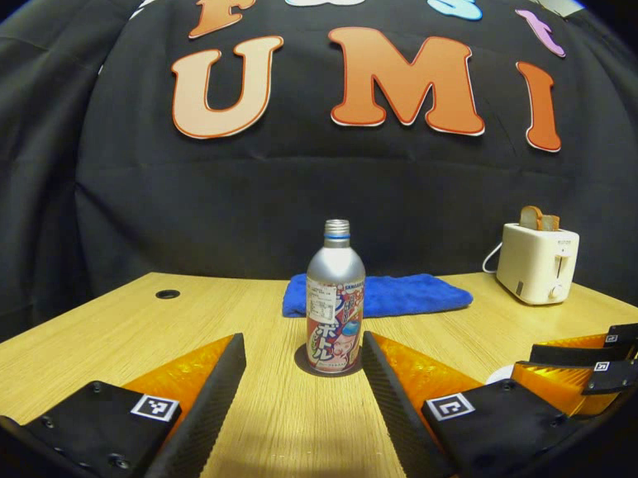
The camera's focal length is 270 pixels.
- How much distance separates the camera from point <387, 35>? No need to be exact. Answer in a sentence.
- It's 45 centimeters away.
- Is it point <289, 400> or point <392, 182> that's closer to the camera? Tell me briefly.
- point <289, 400>
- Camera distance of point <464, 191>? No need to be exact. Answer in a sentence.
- It's roughly 54 centimeters from the lens.
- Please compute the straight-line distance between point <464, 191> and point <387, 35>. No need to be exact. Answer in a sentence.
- I'd say 48 centimeters.
